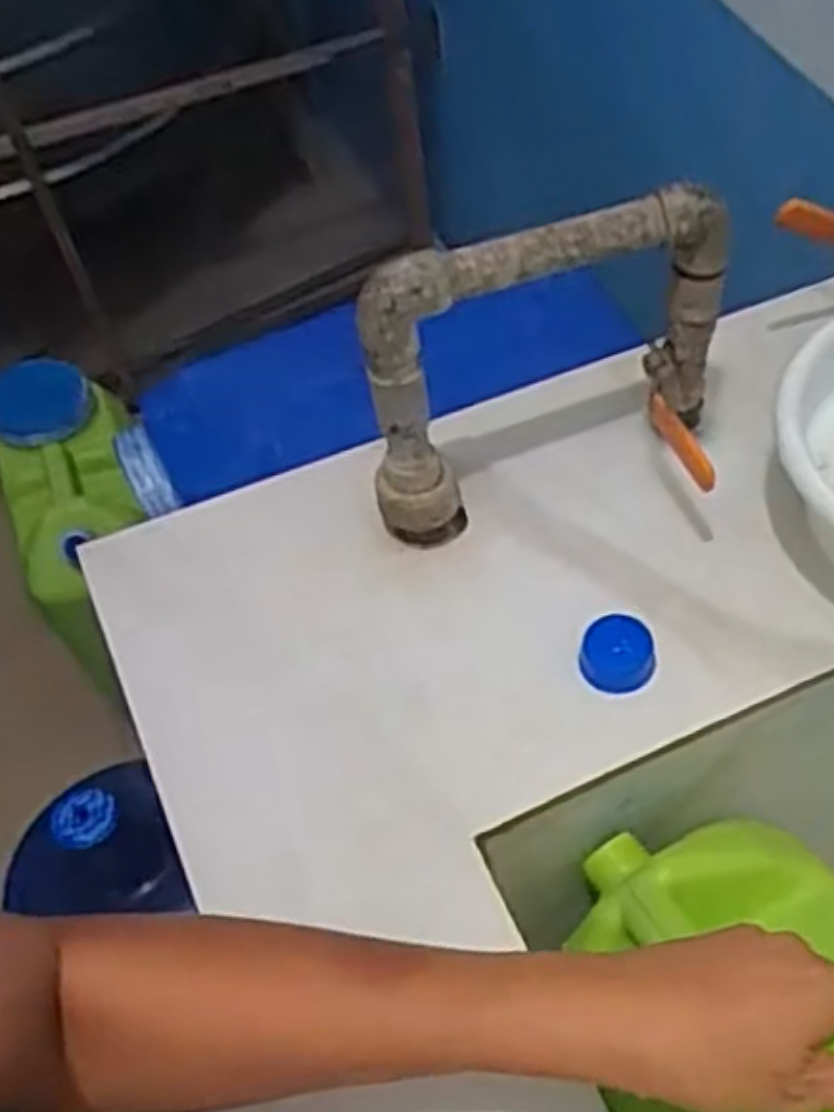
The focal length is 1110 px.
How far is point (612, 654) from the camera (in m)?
0.579
